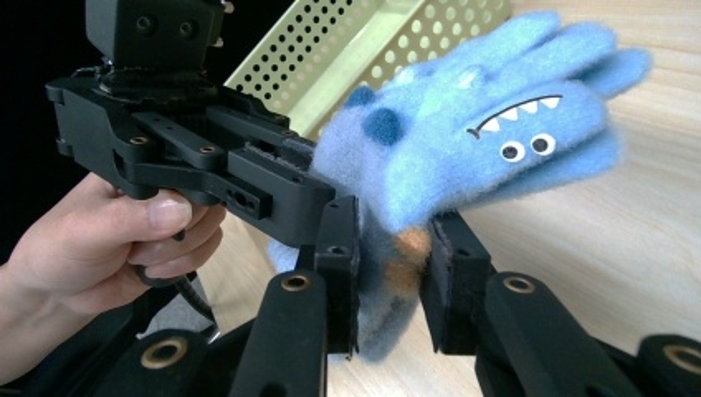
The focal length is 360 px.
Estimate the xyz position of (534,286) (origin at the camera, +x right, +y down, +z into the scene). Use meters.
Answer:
(0.034, 0.016, 0.066)

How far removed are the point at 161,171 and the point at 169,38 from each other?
0.274 feet

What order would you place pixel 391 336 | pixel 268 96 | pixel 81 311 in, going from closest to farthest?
1. pixel 391 336
2. pixel 81 311
3. pixel 268 96

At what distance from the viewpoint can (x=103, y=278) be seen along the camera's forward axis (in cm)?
18.3

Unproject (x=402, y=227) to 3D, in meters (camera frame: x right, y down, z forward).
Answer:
(0.013, 0.007, 0.088)

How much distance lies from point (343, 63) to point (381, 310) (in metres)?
0.403

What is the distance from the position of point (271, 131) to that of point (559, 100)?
116mm

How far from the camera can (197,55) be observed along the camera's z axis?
184 mm

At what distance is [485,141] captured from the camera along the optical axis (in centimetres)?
8.6

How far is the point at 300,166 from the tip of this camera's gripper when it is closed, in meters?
0.052

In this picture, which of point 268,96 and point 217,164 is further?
point 268,96

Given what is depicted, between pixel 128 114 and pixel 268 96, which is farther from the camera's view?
pixel 268 96

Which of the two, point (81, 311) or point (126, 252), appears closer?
point (126, 252)

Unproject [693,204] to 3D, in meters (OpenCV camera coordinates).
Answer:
(0.168, 0.003, 0.174)

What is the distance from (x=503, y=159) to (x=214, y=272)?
15.15 inches

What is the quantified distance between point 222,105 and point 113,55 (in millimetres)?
50

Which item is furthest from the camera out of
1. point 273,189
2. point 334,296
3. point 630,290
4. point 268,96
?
point 268,96

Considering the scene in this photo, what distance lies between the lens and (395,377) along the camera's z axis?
0.723 ft

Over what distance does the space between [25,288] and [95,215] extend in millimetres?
76

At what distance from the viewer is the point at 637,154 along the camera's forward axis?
199mm

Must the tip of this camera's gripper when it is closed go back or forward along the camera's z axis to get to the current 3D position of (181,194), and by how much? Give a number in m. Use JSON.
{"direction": "forward", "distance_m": 0.032}

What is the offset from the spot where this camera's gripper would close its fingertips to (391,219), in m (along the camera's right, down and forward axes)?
(0.001, -0.001, -0.023)

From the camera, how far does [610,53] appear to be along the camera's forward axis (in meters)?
0.086

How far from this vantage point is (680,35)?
0.216m

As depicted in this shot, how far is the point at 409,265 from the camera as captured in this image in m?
0.087

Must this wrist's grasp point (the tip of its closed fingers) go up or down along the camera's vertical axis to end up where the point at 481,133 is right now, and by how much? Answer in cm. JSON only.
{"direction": "up", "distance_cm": 2.2}

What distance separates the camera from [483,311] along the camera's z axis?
0.069m
